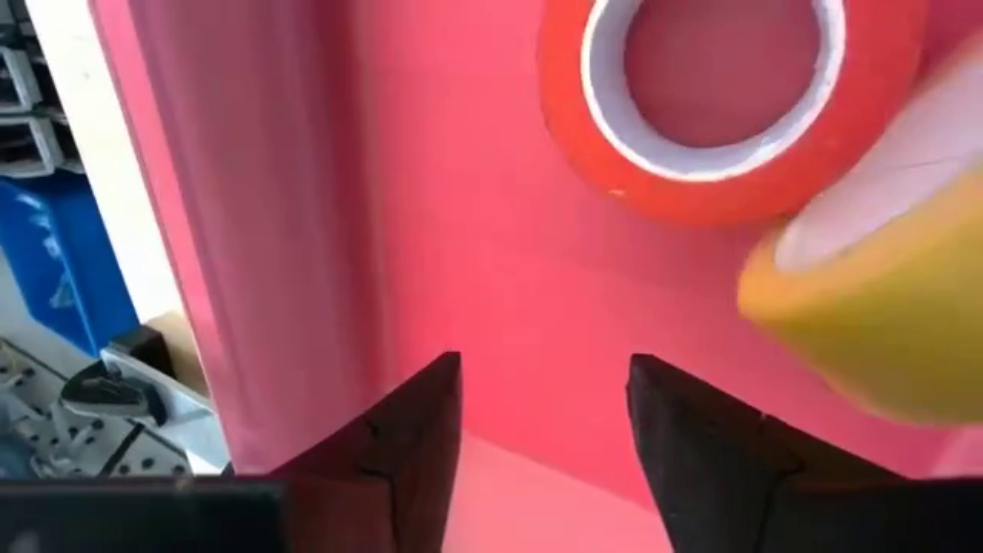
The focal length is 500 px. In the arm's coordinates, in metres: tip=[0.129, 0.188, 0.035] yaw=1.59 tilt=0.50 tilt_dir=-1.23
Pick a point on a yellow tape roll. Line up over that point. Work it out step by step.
Yellow tape roll: pixel (874, 321)
Where the gripper would land: (595, 290)
Gap right in the picture: about 0.049 m
Gap up in the picture: about 0.036 m, ignoring height (the point only appears below the landing spot because of the viewpoint)
Picture right, in the arm's axes = (cos(yaw), sin(yaw)) = (cos(1.59), sin(1.59)) = (-0.019, 1.000)
Picture up, in the arm's axes = (-sin(yaw), cos(yaw)) = (-1.000, -0.019)
Move = gap right * picture right + gap up * picture up = 0.049 * (-0.019, 1.000) + 0.036 * (-1.000, -0.019) = (-0.037, 0.048) m
Target = tip + move = (0.129, 0.188) + (-0.037, 0.048) = (0.092, 0.236) m
Distance to move = sqrt((-0.037)^2 + 0.048^2) = 0.061 m
Lined up before moving (within 0.02 m)? 0.061 >= 0.02, so no
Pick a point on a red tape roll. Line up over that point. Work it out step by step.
Red tape roll: pixel (691, 188)
Where the gripper would land: (595, 290)
Gap right in the picture: about 0.023 m
Gap up in the picture: about 0.042 m
Picture right, in the arm's axes = (cos(yaw), sin(yaw)) = (cos(1.59), sin(1.59)) = (-0.019, 1.000)
Picture up, in the arm's axes = (-sin(yaw), cos(yaw)) = (-1.000, -0.019)
Move = gap right * picture right + gap up * picture up = 0.023 * (-0.019, 1.000) + 0.042 * (-1.000, -0.019) = (-0.042, 0.022) m
Target = tip + move = (0.129, 0.188) + (-0.042, 0.022) = (0.087, 0.210) m
Distance to move = sqrt((-0.042)^2 + 0.022^2) = 0.047 m
Lined up before moving (within 0.02 m)? 0.047 >= 0.02, so no
